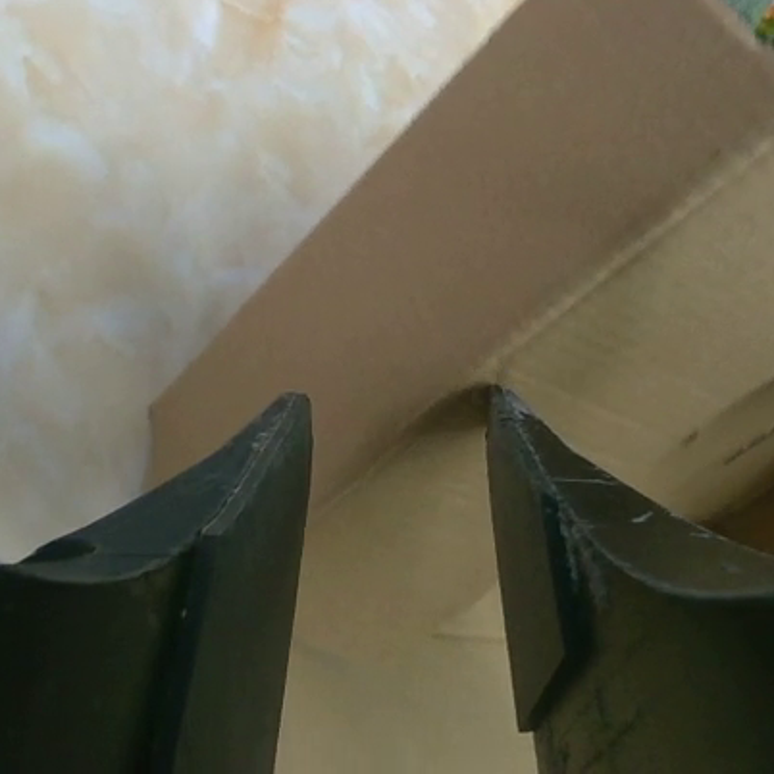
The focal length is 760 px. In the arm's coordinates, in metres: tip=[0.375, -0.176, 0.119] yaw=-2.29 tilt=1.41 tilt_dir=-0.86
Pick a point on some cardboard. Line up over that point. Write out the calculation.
Cardboard: at (622, 226)
Where the gripper would land: (395, 410)
Gap right in the picture ~ 0.006 m
Gap up in the picture ~ 0.019 m
Picture right, in the arm's axes = (cos(yaw), sin(yaw)) = (cos(-2.29), sin(-2.29)) = (-0.659, -0.752)
Picture up, in the arm's axes = (-sin(yaw), cos(yaw)) = (0.752, -0.659)
Move = gap right * picture right + gap up * picture up = 0.006 * (-0.659, -0.752) + 0.019 * (0.752, -0.659) = (0.010, -0.017) m
Target = tip + move = (0.375, -0.176) + (0.010, -0.017) = (0.385, -0.193) m
Distance to move = sqrt(0.010**2 + (-0.017)**2) = 0.01972 m
Lined up before the move (within 0.02 m)? 0.01972 < 0.02, so yes
